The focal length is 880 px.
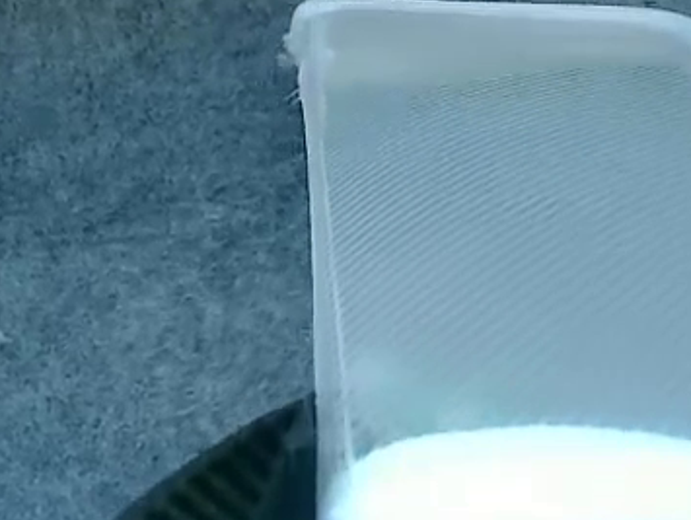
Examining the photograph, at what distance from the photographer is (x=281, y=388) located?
0.30 metres

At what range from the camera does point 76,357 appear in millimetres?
310

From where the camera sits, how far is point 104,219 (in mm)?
307

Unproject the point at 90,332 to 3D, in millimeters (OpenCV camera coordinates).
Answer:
(-89, 25, 309)

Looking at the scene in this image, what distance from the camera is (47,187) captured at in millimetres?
311

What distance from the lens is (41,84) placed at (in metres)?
0.31

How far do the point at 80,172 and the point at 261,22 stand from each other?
82 mm

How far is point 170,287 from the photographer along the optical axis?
303 mm

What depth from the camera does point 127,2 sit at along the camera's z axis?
30.5cm

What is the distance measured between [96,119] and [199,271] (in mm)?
64

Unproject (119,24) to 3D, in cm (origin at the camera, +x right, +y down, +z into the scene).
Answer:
(-7.7, -8.1, 30.6)

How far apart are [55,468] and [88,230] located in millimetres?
85

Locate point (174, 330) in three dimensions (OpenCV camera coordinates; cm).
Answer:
(-5.9, 2.4, 30.3)

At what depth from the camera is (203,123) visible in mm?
300

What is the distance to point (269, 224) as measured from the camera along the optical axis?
0.30 m
